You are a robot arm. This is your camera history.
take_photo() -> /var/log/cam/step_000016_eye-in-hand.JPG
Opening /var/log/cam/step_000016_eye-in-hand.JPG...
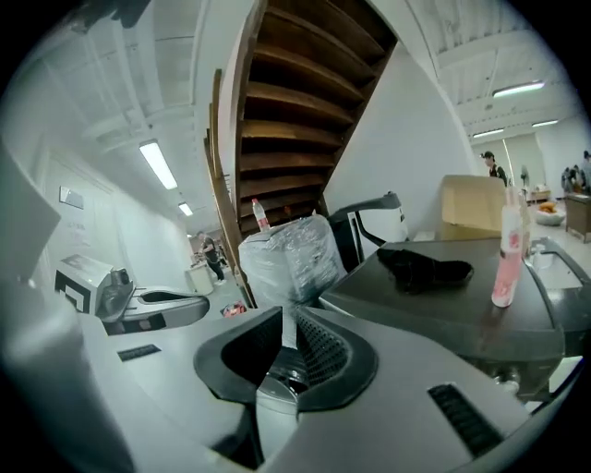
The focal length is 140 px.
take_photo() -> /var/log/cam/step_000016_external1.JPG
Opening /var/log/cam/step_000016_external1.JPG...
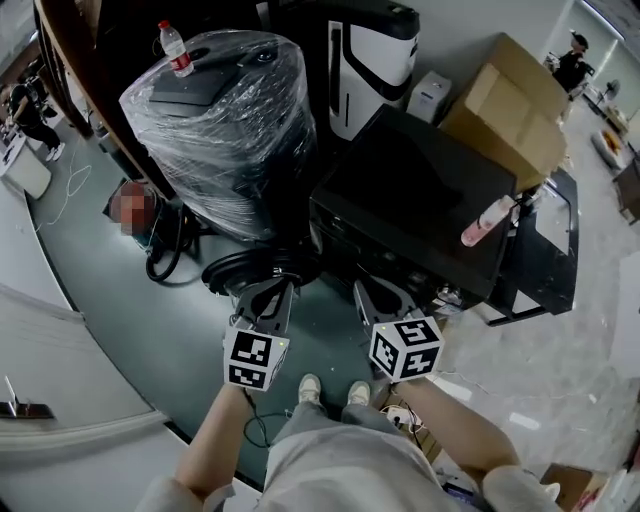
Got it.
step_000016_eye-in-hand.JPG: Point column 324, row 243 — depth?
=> 0.809 metres.
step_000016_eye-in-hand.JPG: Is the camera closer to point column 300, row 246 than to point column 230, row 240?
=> Yep.
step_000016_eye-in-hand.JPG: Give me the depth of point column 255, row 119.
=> 0.829 metres.
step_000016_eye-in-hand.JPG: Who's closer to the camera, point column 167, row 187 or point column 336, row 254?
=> Point column 336, row 254.
